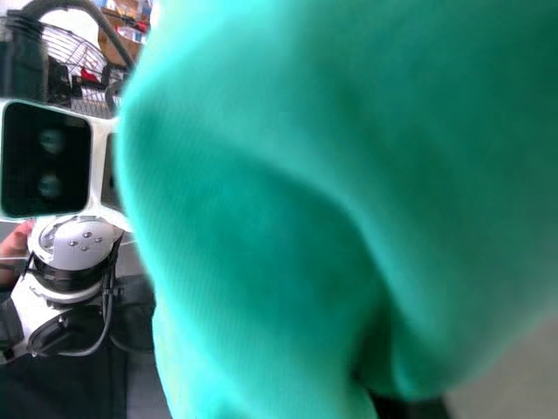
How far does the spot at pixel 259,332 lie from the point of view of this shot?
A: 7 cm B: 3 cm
A

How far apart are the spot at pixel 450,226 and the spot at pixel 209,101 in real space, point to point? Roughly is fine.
5 cm

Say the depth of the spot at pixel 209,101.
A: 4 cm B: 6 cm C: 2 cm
B

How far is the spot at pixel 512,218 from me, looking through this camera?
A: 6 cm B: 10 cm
A

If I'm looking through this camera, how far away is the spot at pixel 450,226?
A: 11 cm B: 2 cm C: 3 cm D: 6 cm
D

